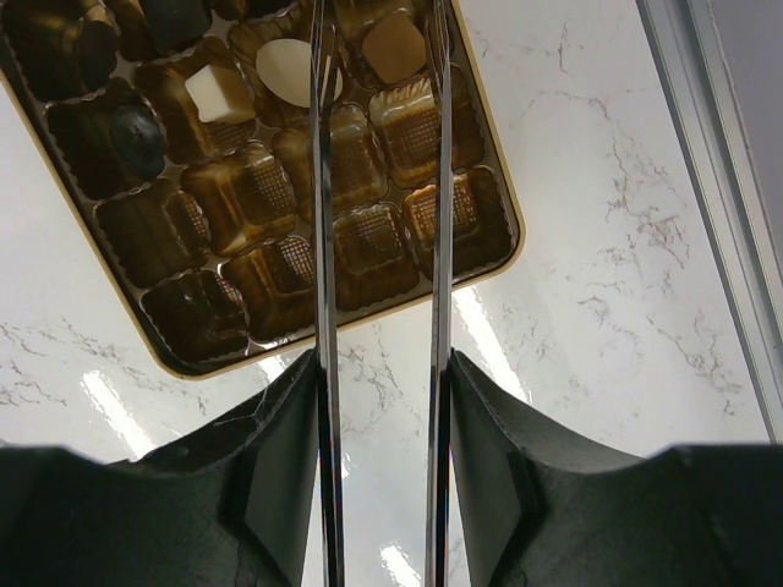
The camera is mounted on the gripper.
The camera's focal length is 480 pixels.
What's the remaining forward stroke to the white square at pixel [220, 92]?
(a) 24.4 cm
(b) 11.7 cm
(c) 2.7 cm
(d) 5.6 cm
(b)
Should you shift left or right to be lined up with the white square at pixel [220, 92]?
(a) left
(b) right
(a)
